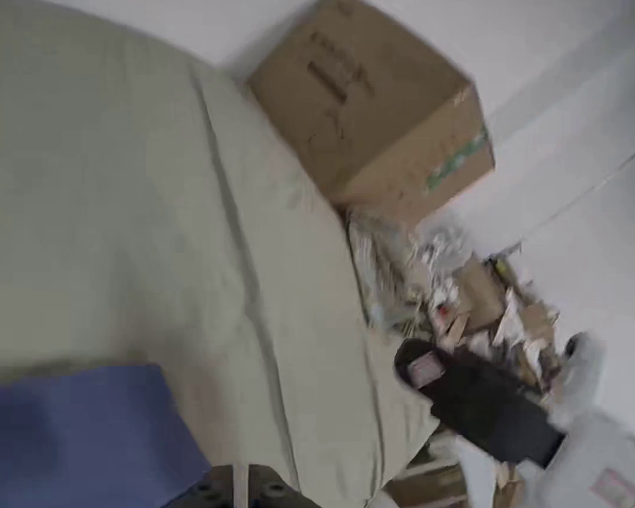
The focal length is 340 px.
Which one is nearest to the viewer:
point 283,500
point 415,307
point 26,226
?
point 283,500

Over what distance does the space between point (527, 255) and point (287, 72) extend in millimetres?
2838

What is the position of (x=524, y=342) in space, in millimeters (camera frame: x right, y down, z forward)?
(1418, 496, 1989)

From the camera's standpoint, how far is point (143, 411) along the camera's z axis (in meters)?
0.201

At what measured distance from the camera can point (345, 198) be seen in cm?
91.7

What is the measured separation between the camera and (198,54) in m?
0.943

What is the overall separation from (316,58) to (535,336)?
2191mm

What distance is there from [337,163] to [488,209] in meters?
1.807

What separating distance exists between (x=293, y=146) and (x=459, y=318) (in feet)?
3.272

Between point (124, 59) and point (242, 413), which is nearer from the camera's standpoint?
point (242, 413)

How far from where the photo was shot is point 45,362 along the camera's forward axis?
169 millimetres

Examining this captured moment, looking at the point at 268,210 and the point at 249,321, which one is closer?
the point at 249,321

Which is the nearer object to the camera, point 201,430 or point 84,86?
point 201,430

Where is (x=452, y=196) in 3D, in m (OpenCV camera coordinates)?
(0.498, -0.224, 1.200)

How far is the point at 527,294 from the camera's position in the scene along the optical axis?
8.928 ft

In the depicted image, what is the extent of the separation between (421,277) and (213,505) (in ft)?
2.728

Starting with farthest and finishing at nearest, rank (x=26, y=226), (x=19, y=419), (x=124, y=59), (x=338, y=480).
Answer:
1. (x=124, y=59)
2. (x=338, y=480)
3. (x=26, y=226)
4. (x=19, y=419)

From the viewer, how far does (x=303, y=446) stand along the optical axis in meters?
0.315

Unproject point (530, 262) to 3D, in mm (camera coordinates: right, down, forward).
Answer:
(2033, -30, 2874)

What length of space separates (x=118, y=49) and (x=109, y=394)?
74.0 centimetres

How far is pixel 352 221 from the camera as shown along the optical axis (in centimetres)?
87.4

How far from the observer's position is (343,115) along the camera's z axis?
0.899 m

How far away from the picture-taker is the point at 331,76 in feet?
3.067
